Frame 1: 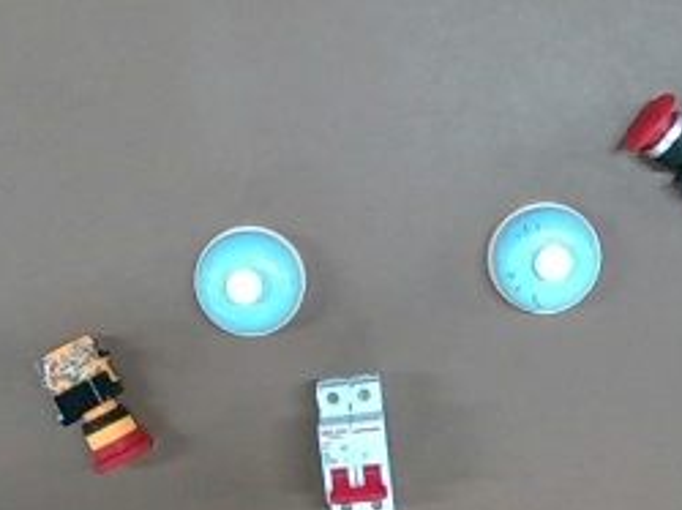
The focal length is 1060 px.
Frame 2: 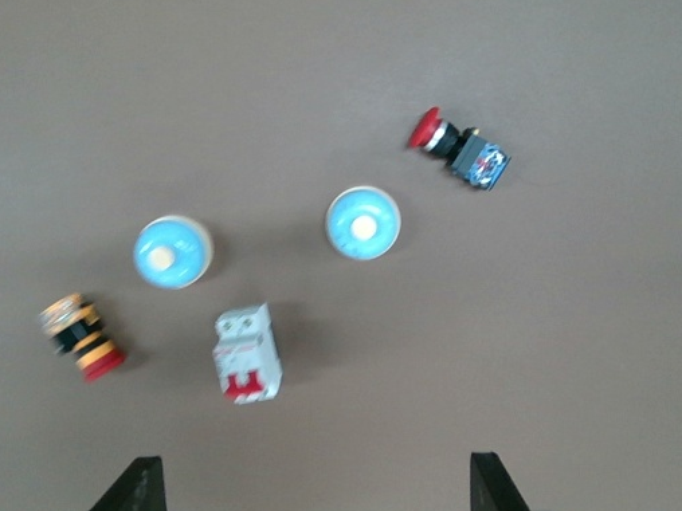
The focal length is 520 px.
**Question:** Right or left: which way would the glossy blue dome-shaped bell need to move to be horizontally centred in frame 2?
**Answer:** right

